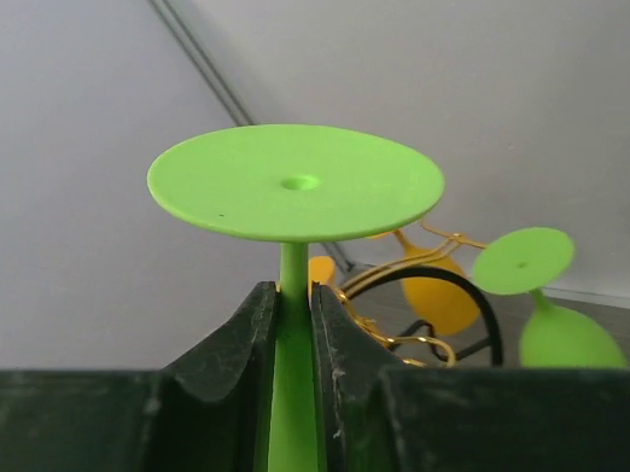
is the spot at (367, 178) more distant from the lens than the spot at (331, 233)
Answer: yes
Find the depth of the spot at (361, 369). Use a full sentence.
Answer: Along the camera's viewing axis, the spot at (361, 369) is 8.1 centimetres out.
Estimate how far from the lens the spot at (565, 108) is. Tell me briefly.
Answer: The scene depth at the spot at (565, 108) is 49.6 centimetres.
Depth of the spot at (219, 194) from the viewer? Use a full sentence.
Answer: Along the camera's viewing axis, the spot at (219, 194) is 11.3 centimetres out.
